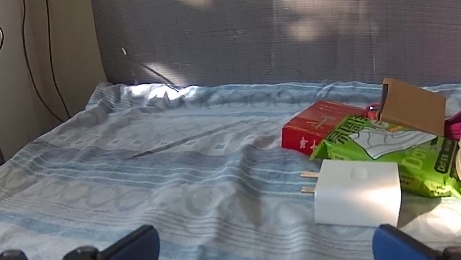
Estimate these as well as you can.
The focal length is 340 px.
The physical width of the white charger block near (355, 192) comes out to 54 mm.
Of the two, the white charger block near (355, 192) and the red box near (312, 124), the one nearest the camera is the white charger block.
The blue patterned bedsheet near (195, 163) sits 313 mm from the camera.
